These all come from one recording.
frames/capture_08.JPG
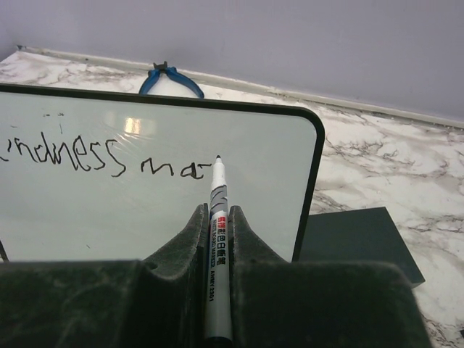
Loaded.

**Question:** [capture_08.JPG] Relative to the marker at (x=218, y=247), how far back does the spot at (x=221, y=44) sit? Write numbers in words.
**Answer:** Forty-four centimetres

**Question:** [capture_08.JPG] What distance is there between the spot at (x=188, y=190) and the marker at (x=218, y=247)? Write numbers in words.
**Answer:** Thirteen centimetres

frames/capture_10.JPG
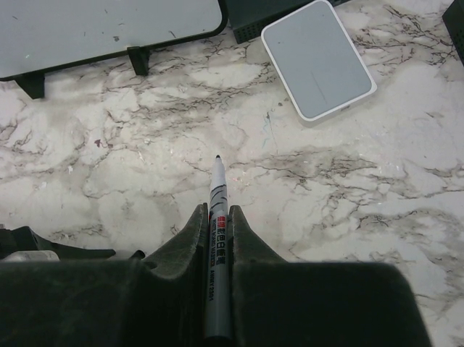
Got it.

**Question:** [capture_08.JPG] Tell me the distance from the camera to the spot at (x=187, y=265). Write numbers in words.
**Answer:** Eight centimetres

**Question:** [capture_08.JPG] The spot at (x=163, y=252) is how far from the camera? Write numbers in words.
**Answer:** Nine centimetres

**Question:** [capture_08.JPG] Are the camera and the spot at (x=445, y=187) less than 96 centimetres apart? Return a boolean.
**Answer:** True

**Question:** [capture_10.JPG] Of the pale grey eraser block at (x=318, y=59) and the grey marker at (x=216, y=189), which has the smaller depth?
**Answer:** The grey marker

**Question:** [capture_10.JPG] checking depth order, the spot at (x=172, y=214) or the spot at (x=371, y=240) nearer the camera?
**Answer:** The spot at (x=371, y=240)

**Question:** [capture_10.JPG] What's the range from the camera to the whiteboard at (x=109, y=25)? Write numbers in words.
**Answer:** Twenty-seven centimetres

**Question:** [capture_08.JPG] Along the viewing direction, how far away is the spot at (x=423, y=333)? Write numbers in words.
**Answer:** Three centimetres

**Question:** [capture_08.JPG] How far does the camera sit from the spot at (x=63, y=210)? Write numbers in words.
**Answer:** Twenty-six centimetres

